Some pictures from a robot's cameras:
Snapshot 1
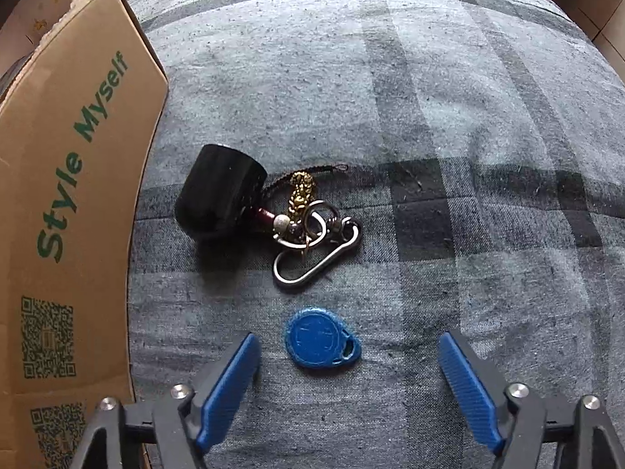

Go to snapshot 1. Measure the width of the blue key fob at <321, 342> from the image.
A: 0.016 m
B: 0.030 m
B

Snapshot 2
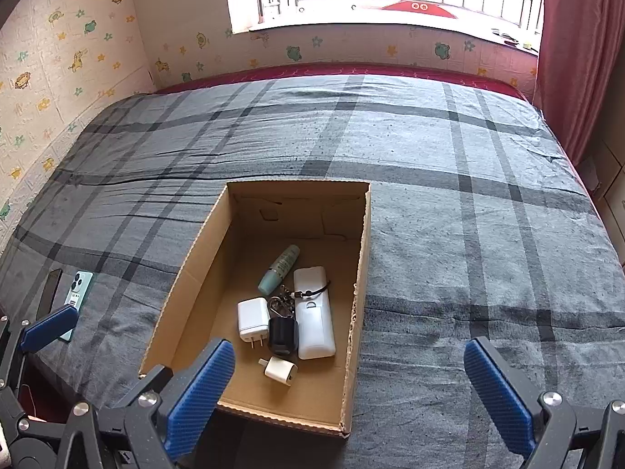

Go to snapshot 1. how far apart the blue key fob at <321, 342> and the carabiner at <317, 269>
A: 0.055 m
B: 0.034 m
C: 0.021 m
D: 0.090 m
B

